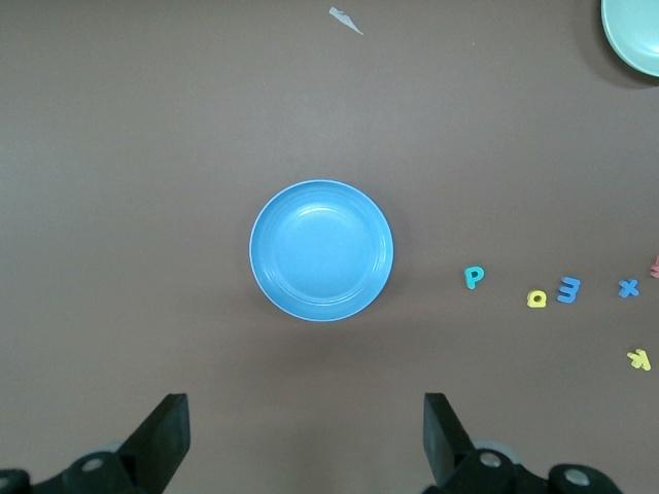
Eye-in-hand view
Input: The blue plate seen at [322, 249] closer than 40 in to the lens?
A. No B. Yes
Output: B
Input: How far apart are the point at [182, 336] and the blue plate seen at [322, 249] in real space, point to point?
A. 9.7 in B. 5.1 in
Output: A
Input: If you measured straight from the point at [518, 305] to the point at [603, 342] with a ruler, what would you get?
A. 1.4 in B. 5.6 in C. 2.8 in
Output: B
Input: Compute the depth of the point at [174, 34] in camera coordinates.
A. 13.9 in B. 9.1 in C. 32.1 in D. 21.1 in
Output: D
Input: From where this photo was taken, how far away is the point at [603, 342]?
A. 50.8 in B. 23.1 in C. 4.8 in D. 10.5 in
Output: B
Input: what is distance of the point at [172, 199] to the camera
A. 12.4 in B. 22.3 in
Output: B
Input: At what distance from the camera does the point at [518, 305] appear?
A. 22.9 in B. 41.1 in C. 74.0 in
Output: A
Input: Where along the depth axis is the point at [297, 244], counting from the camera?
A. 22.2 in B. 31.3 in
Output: A
